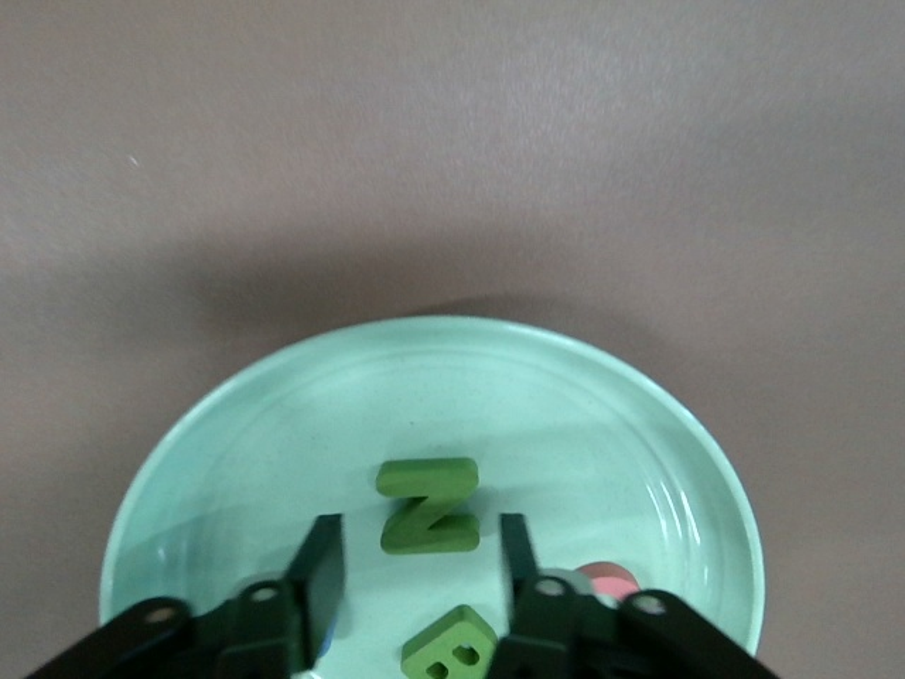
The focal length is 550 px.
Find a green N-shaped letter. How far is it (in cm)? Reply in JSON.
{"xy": [429, 504], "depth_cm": 17.2}
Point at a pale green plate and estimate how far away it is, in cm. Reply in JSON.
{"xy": [253, 439], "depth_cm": 16.7}
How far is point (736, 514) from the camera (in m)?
0.160
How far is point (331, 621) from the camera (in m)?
0.141
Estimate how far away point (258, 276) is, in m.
0.163
